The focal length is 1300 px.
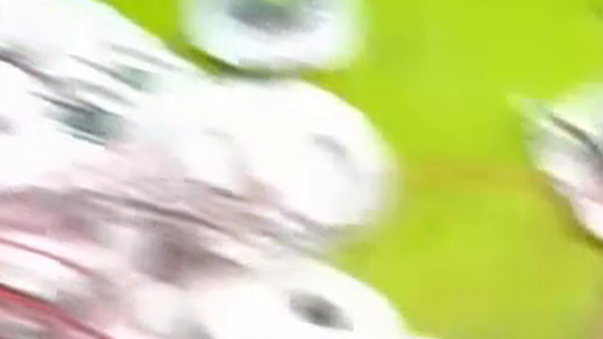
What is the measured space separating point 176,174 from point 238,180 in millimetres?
17

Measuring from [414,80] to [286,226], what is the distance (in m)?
0.076

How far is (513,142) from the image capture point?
15.47 inches

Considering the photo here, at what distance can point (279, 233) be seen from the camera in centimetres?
35.4

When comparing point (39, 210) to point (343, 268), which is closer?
point (39, 210)

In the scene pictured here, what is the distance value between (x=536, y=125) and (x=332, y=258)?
8.0 cm

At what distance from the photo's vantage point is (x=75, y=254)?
323 mm

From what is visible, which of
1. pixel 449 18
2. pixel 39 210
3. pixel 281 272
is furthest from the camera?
pixel 449 18

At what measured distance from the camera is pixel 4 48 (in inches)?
14.40

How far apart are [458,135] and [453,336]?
0.067 m

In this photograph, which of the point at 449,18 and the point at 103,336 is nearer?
the point at 103,336

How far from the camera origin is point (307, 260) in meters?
0.358

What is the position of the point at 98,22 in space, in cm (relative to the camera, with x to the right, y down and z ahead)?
(-6.1, -4.4, 39.1)

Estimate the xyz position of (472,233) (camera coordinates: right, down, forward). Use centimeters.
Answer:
(4.9, 1.8, 37.3)

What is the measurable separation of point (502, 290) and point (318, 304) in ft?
0.174

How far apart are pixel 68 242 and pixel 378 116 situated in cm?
11.2

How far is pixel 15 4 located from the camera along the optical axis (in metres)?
0.386

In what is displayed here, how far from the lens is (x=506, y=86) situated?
0.408m

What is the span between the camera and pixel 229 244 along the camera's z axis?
13.82 inches

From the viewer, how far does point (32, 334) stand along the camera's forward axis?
31.3cm

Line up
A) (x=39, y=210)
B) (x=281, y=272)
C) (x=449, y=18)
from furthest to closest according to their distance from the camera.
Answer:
(x=449, y=18) > (x=281, y=272) > (x=39, y=210)

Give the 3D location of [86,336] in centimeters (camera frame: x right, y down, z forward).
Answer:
(-5.3, 4.1, 32.1)
